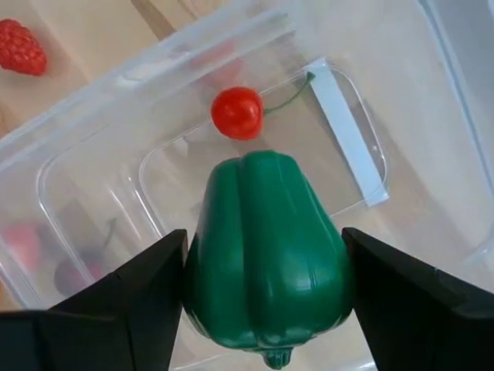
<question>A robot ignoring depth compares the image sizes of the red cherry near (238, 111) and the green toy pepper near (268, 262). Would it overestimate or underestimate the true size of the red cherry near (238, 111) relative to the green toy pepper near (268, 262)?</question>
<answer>underestimate</answer>
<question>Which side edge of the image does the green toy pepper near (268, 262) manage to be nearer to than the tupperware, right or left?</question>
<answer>left</answer>
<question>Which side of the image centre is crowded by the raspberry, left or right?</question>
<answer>left</answer>
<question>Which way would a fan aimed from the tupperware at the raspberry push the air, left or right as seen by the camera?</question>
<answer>left</answer>
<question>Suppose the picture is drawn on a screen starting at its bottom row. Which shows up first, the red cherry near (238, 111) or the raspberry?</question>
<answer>the red cherry</answer>
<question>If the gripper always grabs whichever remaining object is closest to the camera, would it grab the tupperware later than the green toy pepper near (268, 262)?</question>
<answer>yes</answer>
